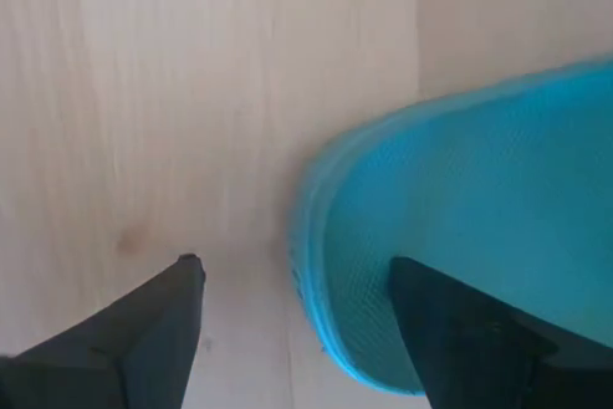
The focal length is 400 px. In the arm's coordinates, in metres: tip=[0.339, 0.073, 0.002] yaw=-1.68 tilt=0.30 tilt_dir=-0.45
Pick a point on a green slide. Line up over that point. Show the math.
Green slide: at (490, 200)
Spot straight below the gripper: (297, 272)
Offset right in the image ≈ 0.055 m
Offset up in the image ≈ 0.022 m
Image right, in the arm's axes = (cos(yaw), sin(yaw)) = (cos(-1.68), sin(-1.68)) = (-0.109, -0.994)
Image up, in the arm's axes = (-sin(yaw), cos(yaw)) = (0.994, -0.109)
Move = offset right · image right + offset up · image up = 0.055 · (-0.109, -0.994) + 0.022 · (0.994, -0.109) = (0.016, -0.057) m
Goal = tip + move = (0.339, 0.073) + (0.016, -0.057) = (0.355, 0.016) m
Length of the move = √(0.016² + (-0.057)²) = 0.059 m
Already lined up (within 0.02 m)? 0.059 ≥ 0.02, so no
